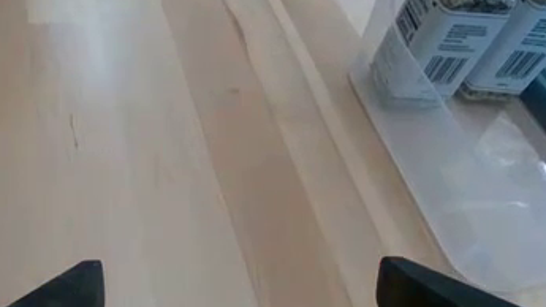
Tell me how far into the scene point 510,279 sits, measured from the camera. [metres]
I'd estimate 0.296 m.
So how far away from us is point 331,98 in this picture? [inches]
That's 13.9 in.
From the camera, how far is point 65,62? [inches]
That's 12.1 in.
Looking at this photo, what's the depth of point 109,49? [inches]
Looks like 12.8 in.
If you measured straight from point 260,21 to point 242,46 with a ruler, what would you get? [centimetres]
3.4 cm
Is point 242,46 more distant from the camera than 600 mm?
No.
